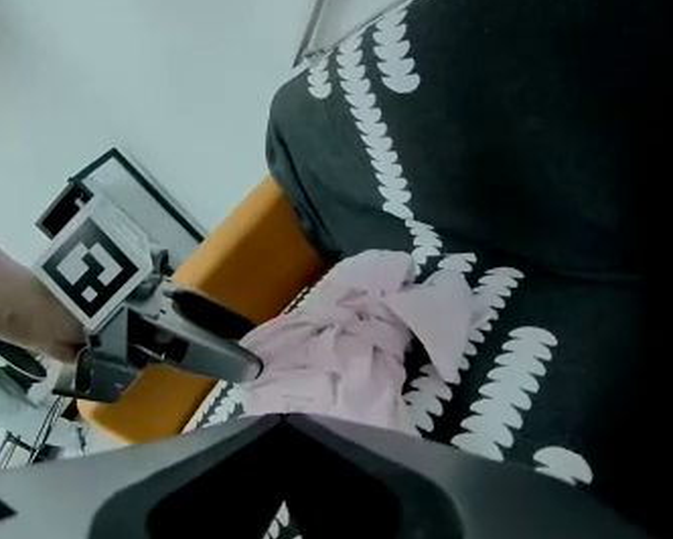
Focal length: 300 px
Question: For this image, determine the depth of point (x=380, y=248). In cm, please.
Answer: 45.8

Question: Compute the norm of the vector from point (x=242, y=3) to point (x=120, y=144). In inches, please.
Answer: 57.9

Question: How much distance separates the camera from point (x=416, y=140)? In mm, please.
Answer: 311

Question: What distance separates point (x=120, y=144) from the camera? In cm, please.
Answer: 136.2

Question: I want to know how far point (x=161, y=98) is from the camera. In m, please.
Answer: 0.747

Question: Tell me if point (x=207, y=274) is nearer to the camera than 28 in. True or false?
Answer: true

